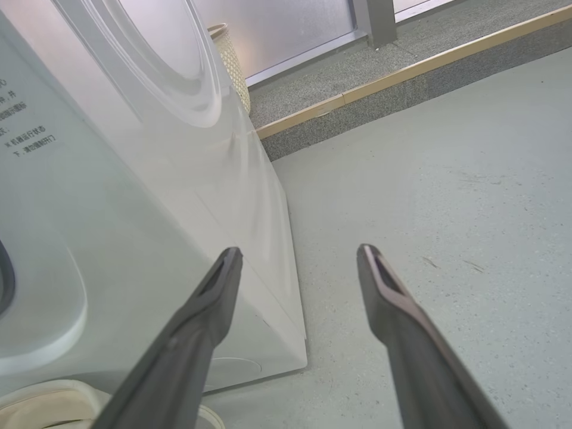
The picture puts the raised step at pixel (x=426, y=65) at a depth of 0.796 m.
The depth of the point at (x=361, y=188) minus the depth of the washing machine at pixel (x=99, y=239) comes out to 0.475 m.
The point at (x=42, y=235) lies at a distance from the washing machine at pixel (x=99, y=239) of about 0.056 m.
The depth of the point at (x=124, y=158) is 0.194 m.
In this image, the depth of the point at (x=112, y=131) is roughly 0.191 m.
